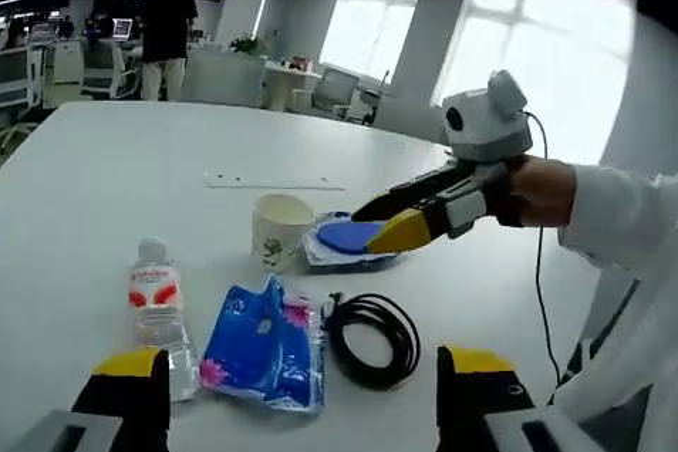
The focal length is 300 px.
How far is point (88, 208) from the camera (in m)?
0.362
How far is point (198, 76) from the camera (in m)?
1.451
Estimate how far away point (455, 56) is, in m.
2.339
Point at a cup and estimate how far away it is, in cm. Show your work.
Position in the image: (276, 248)
Edges: (262, 262), (291, 196)
Size in pixels = √((291 - 262)² + (262 - 196)²) = 72 px
Real size ≈ 9.0 cm
Depth = focal length × real size / size in pixels = 300 × 9.0 / 72 = 37.5 cm
